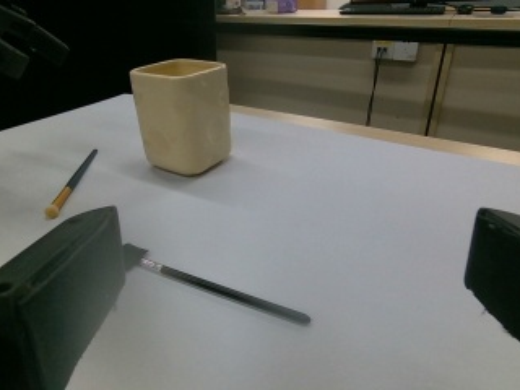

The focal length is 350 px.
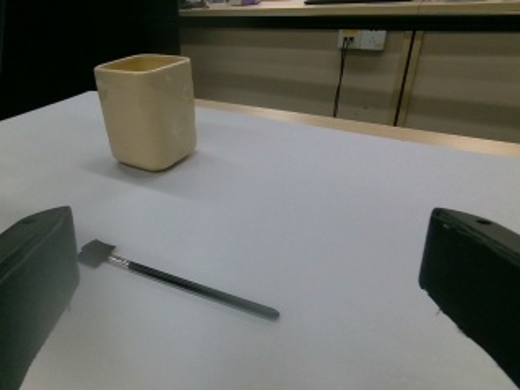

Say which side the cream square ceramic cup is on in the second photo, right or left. Left.
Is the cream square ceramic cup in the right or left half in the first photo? Left.
